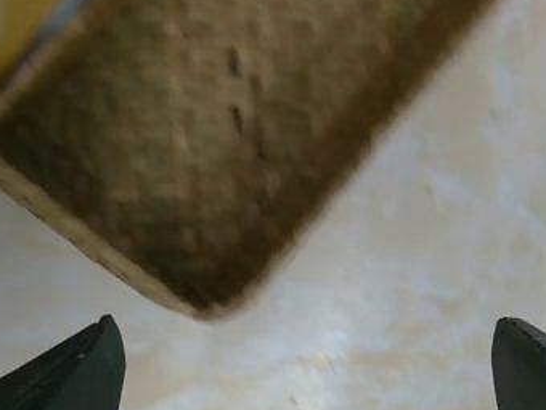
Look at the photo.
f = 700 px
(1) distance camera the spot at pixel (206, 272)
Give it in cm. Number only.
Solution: 29.4
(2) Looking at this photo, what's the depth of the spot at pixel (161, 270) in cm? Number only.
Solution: 28.9
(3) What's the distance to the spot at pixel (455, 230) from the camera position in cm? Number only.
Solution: 32.8
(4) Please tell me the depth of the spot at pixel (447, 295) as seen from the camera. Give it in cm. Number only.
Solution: 32.9
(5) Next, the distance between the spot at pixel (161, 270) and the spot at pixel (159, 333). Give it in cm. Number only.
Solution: 2.7
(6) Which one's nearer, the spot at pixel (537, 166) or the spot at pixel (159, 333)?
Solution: spot at pixel (159, 333)
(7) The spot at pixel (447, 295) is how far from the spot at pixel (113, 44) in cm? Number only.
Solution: 18.7
